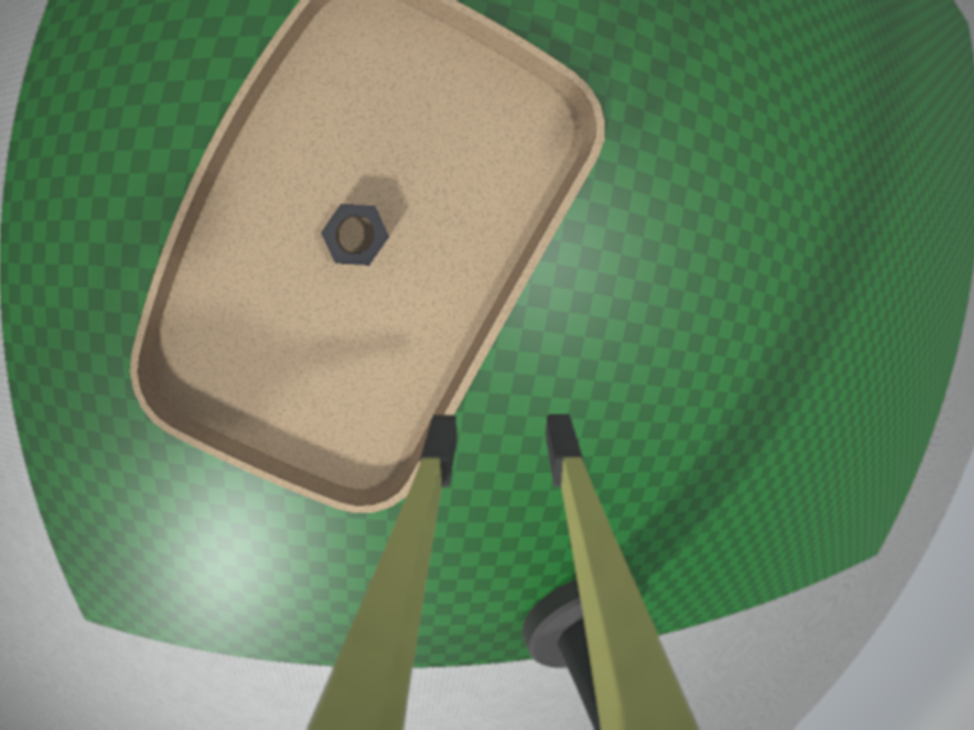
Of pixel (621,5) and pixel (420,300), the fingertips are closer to pixel (420,300).
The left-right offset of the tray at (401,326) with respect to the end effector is 47 mm left.
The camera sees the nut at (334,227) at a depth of 171 mm.
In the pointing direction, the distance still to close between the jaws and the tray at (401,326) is 90 mm.
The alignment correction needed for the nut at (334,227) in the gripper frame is 69 mm left and 52 mm up.
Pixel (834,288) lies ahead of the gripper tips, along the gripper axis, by 170 mm.
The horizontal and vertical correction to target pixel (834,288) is 258 mm right and 17 mm up.
